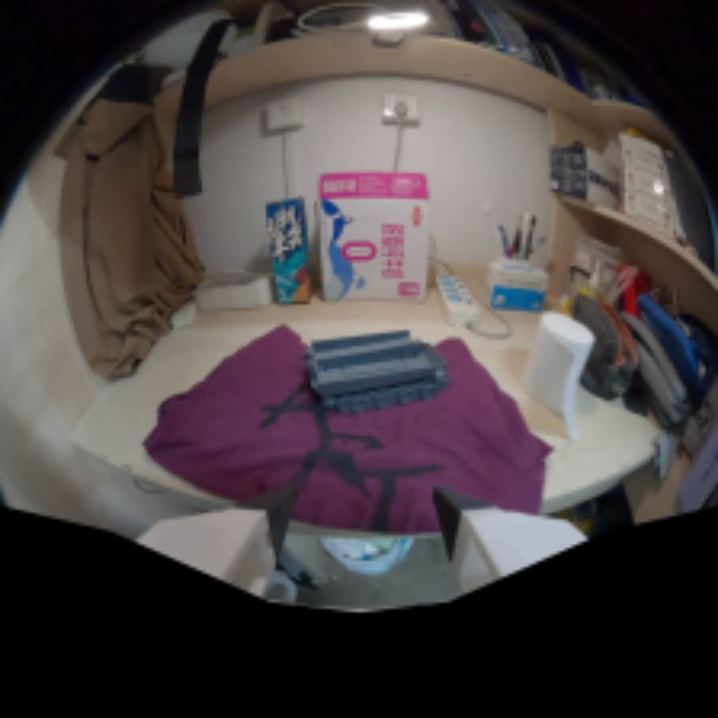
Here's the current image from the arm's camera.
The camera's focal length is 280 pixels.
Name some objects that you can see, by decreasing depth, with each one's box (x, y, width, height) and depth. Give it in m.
- white box: [196, 272, 76, 39], 0.590 m
- pen holder: [487, 260, 61, 51], 0.534 m
- white box: [317, 173, 113, 128], 0.507 m
- white power strip: [436, 276, 45, 51], 0.495 m
- gray plastic basket: [305, 330, 144, 83], 0.317 m
- purple t-shirt: [144, 327, 407, 208], 0.294 m
- white paper towel roll: [522, 311, 74, 128], 0.273 m

